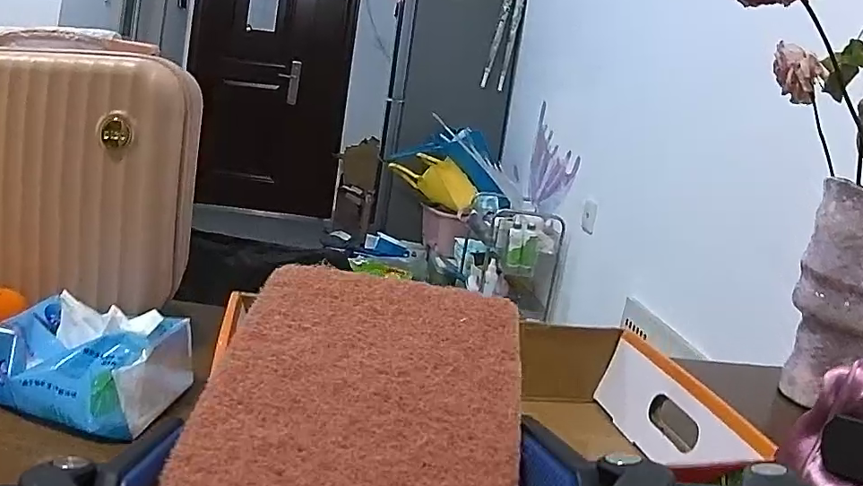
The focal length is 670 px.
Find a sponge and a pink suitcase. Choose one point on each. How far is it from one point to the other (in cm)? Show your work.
Sponge: at (354, 429), depth: about 12.7 cm
Pink suitcase: at (40, 169), depth: about 49.2 cm
Difference across the image: about 27.0 cm
Depth difference = 49.2 - 12.7 = 36.5 cm
Straight-line distance = sqrt(difference across the image^2 + depth difference^2) = sqrt(27.0^2 + 36.5^2) = 45.4 cm
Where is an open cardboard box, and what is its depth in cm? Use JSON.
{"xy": [569, 366], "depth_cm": 53.7}
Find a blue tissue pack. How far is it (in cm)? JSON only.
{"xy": [85, 366], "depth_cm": 40.1}
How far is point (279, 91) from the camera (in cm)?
460.9
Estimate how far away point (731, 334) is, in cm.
111.3
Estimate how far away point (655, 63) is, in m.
1.536
